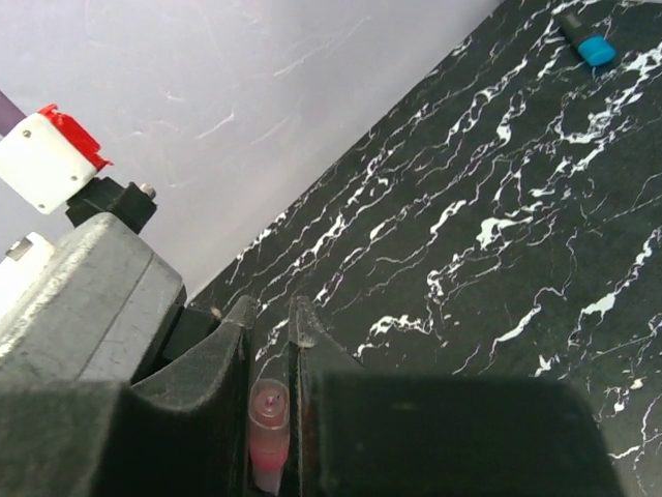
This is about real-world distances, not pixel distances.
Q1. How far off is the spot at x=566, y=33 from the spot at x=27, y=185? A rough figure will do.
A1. approx. 65 cm

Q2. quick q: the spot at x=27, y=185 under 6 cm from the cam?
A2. nope

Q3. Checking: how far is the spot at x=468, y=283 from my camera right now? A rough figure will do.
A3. approx. 46 cm

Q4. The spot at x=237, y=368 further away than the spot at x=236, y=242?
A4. nope

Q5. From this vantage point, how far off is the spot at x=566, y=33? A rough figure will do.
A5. approx. 58 cm

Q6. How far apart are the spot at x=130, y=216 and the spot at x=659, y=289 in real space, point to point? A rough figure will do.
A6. approx. 42 cm

